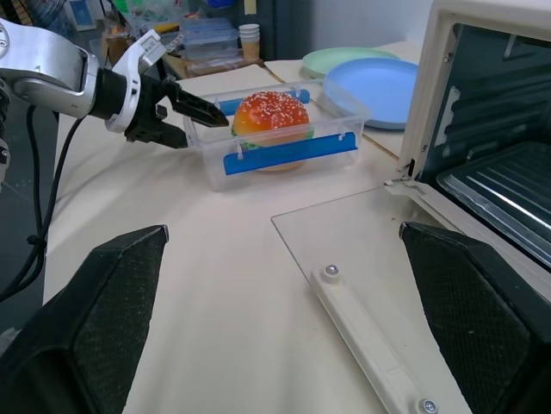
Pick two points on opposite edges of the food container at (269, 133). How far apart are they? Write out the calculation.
Actual span ≈ 19.4 cm
Edge pixels: (191, 147), (368, 116)
Span in the image = √((368 - 191)² + (147 - 116)²) = 180 px
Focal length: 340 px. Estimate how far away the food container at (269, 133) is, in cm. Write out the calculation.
Depth = focal length × actual span / span in the image = 340 × 19.4 / 180 = 36.6 cm
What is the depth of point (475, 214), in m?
0.285
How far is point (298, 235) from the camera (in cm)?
31.9
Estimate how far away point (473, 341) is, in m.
0.069
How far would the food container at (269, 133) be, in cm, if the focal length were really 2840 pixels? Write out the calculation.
Depth = focal length × actual span / span in the image = 2840 × 19.4 / 180 = 306.1 cm
